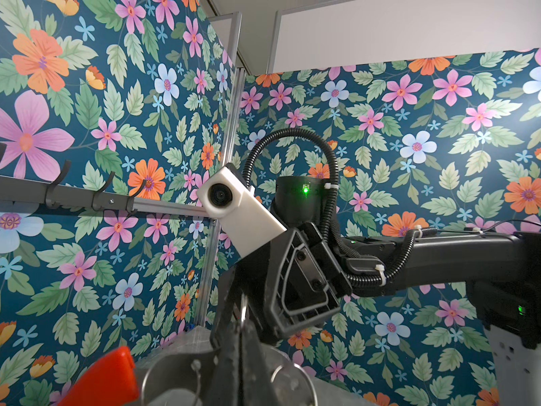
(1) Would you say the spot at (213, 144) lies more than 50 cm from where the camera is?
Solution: Yes
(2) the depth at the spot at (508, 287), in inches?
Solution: 13.4 in
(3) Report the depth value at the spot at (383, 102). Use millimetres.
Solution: 769 mm
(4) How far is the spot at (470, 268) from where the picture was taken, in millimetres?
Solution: 303 mm
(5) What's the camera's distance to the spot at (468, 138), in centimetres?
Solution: 70.4 cm
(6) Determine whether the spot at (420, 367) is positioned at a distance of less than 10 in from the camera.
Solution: No
